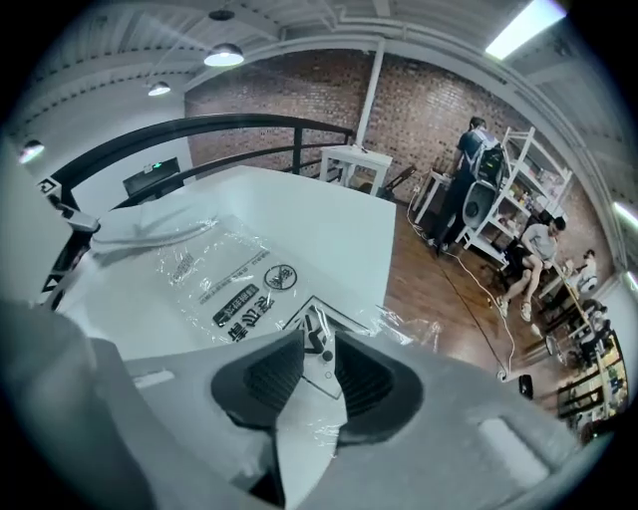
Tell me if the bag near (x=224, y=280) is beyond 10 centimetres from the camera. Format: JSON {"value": true}
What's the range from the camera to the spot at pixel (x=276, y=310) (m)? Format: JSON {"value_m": 0.149}
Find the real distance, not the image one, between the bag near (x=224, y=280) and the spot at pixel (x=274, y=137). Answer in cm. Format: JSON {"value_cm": 331.2}
